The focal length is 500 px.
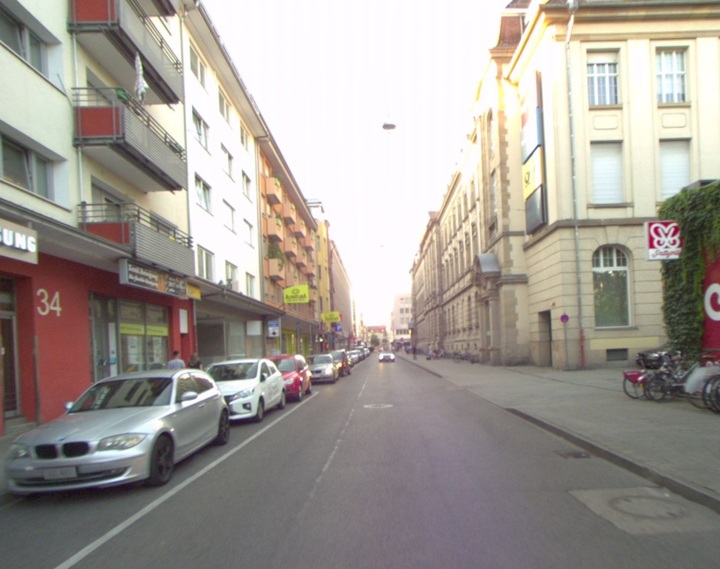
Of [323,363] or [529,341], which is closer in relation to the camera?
[323,363]

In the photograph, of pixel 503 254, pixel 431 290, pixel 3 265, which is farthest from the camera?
pixel 431 290

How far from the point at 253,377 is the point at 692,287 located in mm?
11741

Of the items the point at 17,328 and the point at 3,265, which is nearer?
the point at 3,265

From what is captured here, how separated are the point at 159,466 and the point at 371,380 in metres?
18.4

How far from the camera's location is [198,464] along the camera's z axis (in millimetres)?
7786

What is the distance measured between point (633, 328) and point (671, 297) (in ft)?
39.8

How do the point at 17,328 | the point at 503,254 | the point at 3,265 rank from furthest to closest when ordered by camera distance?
the point at 503,254
the point at 17,328
the point at 3,265

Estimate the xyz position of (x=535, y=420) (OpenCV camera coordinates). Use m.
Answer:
(3.66, 2.82, 9.81)

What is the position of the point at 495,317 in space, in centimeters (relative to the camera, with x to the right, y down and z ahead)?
(849, 211, 3045)

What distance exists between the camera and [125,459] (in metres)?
5.69

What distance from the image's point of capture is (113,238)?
12847 mm

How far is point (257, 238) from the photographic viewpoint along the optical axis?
32.4 metres

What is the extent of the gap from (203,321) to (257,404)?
1445 cm

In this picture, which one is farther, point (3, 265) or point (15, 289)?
point (15, 289)

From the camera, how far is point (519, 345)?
94.7 ft

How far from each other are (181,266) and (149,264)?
7.00 feet

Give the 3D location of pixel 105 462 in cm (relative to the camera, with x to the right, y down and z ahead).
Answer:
(-286, 203, 565)

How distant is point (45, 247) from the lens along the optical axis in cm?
1076

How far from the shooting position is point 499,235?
102 ft

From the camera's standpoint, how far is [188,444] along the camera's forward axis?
7.23m

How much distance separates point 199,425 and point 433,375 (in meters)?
21.8

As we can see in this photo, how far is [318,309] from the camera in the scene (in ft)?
196
